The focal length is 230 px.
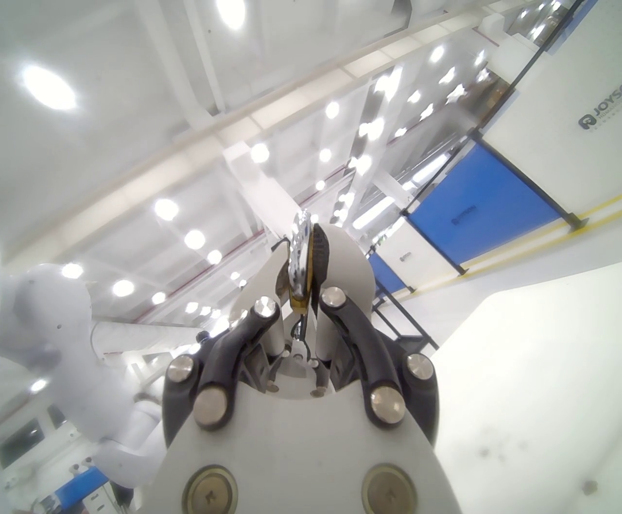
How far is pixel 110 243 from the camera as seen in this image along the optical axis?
3.097 m

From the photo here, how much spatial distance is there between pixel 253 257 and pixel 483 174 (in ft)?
15.517

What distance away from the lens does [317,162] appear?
4388mm

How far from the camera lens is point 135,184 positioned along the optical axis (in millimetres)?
2538

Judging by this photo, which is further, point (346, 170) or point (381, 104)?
point (346, 170)

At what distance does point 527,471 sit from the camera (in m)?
0.199

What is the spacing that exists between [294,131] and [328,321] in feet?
12.364

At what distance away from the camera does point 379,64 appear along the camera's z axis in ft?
9.802

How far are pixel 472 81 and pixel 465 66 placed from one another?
0.429 m

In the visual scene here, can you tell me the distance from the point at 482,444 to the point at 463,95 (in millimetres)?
6238

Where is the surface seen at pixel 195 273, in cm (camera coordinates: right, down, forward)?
(-242.7, 61.7, 502.6)

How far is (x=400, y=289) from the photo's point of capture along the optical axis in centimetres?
401.1

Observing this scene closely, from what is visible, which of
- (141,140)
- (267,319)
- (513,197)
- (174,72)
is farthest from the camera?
(141,140)

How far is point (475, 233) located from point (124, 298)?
5596 millimetres

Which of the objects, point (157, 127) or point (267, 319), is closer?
point (267, 319)

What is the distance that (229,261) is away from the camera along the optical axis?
5.238 m

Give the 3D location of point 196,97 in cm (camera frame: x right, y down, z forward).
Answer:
(-121.4, -160.4, 249.6)

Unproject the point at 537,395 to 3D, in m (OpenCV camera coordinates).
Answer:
(0.290, 0.190, 0.266)

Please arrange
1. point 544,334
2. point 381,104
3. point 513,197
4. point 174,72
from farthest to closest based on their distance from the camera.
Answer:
point 381,104
point 174,72
point 513,197
point 544,334

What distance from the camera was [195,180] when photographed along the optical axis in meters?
3.193

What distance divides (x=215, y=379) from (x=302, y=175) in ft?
15.013

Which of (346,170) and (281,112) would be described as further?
(346,170)

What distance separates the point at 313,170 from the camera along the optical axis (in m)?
4.506
